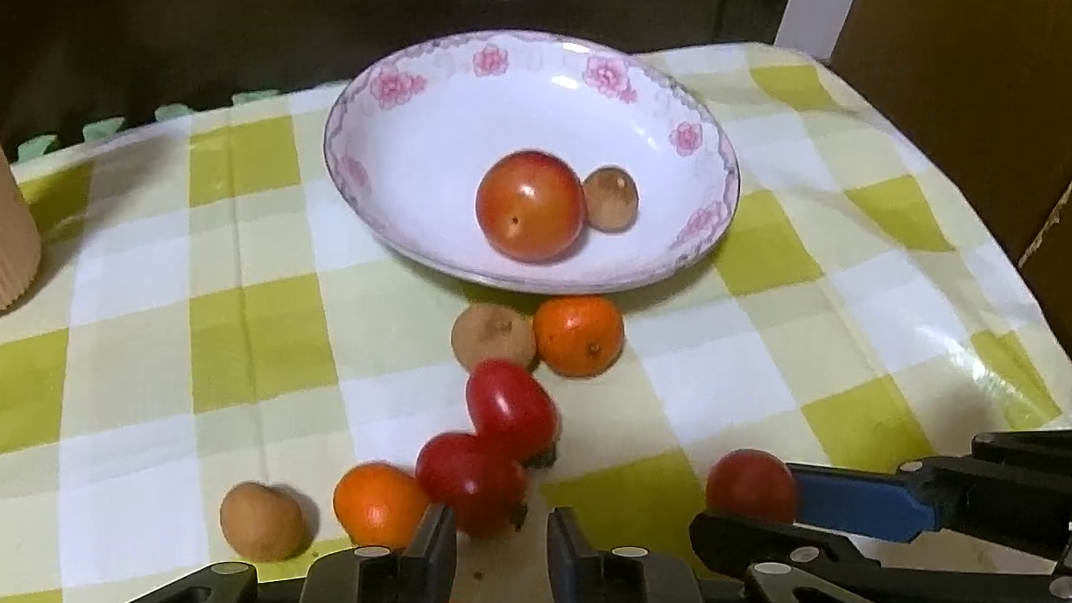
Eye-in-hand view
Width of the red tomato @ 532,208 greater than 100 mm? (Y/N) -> N.
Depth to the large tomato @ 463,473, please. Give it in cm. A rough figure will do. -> About 20 cm.
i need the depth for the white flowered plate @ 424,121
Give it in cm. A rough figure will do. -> It's roughly 31 cm from the lens.
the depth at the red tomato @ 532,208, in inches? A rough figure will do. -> Looks like 10 in.
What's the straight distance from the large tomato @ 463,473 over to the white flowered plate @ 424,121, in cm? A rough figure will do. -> Around 19 cm, point to point.
